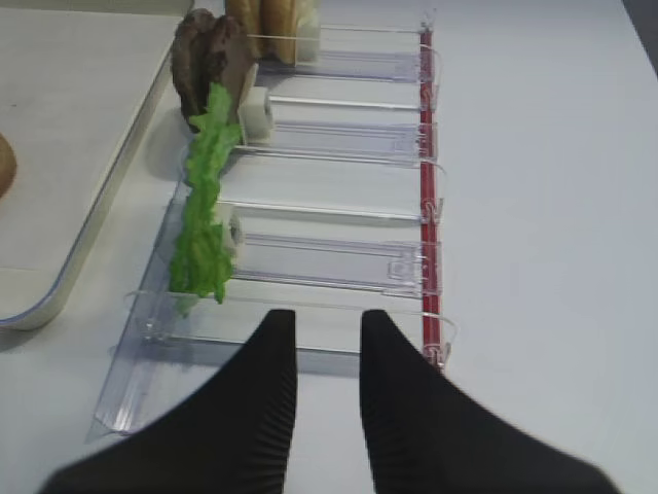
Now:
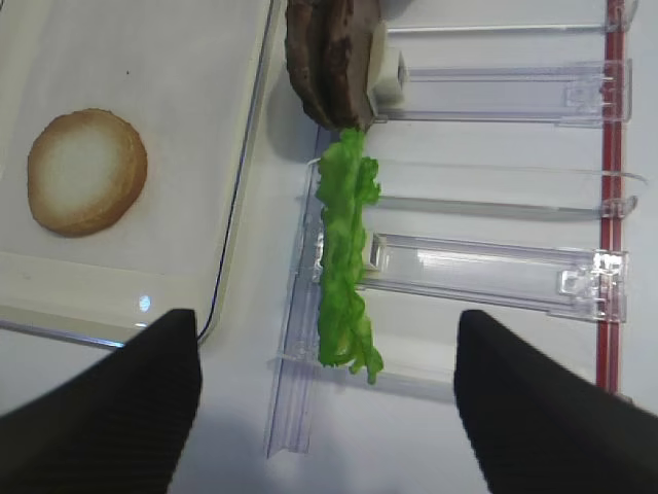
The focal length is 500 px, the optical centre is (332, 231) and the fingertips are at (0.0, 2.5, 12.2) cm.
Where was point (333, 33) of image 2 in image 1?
[213, 47]
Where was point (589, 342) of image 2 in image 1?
[417, 314]
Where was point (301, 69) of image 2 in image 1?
[183, 68]
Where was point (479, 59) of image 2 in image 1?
[330, 119]
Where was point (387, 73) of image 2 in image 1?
[255, 101]
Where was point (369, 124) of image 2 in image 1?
[239, 152]
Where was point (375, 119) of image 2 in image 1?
[245, 152]
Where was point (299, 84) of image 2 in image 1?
[180, 81]
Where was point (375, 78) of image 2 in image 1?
[245, 100]
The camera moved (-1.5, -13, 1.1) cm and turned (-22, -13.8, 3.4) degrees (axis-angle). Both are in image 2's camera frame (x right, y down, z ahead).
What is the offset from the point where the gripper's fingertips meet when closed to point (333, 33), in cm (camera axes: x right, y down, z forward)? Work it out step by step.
In image 1: (213, 47)
Lens distortion: small
Without the rotation = (213, 47) rotated by (22, 13.8, -3.4) degrees = (303, -204)
Disparity in y = -204 - 33 = -237 px
Pixels from centre = -204 - 231 = -435 px
Depth = (focal length × move down - pixels from centre × move ahead) / disparity = (500 × (-13) - (-435) × 1.1) / (-237) = (-6500 - (-478.5)) / (-237) = -6021.5 / (-237) = 25.4 cm
Right of the camera = (x - centre x) × depth / focal length = (333 - 332) × 25.4 / 500 = 0.1 cm
Down from the camera = (y - centre y) × depth / focal length = (33 - 231) × 25.4 / 500 = -10.1 cm
Offset = (right, down, depth) - fingertips = (0.1, -10.1, 25.4) - (0.0, 2.5, 12.2) = (0.1, -12.6, 13.2) cm
Is that point where the fingertips would close? no
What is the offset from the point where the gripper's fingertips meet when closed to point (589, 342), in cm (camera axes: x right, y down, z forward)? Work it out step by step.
In image 1: (417, 314)
Lens distortion: small
Without the rotation = (417, 314) rotated by (22, 13.8, -3.4) degrees = (552, 108)
Disparity in y = 108 - 342 = -234 px
Pixels from centre = 108 - 231 = -123 px
Depth = (focal length × move down - pixels from centre × move ahead) / disparity = (500 × (-13) - (-123) × 1.1) / (-234) = (-6500 - (-135.3)) / (-234) = -6364.7 / (-234) = 27.2 cm
Right of the camera ≈ 13.8 cm
Down from the camera ≈ 5.9 cm
Offset = (right, down, depth) - fingertips = (13.8, 5.9, 27.2) - (0.0, 2.5, 12.2) = (13.8, 3.4, 15.0) cm
Is that point where the fingertips would close? no
